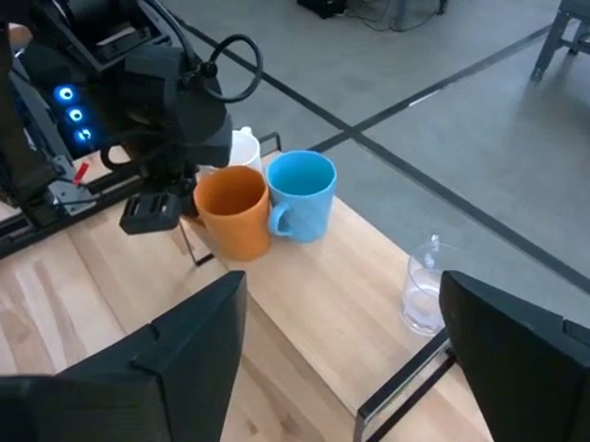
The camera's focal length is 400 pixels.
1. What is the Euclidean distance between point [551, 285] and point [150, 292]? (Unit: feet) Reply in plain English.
Close to 5 ft.
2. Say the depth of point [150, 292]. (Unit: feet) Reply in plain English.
The depth is 2 ft.
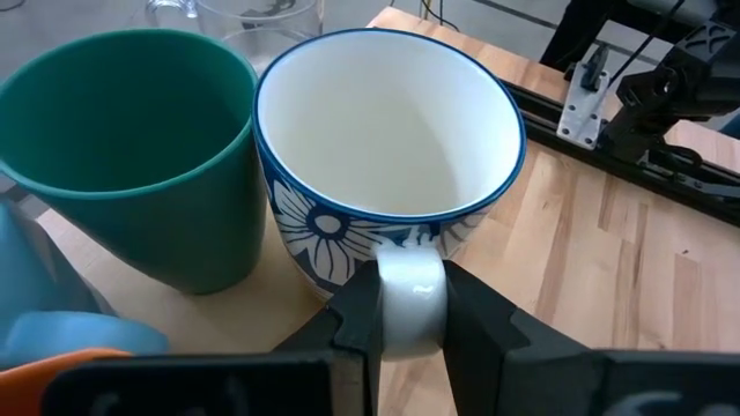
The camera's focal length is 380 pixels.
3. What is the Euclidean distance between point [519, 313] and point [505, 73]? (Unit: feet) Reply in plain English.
Close to 2 ft.
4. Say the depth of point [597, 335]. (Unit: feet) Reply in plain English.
The depth is 1 ft.
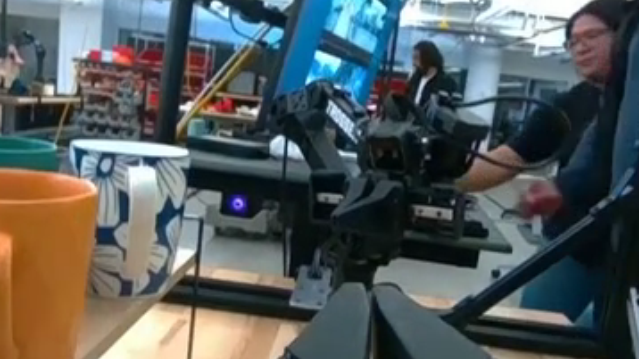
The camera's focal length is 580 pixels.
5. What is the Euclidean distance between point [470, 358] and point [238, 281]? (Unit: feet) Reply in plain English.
Close to 2 ft.
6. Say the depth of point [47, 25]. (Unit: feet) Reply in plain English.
The depth is 14 ft.
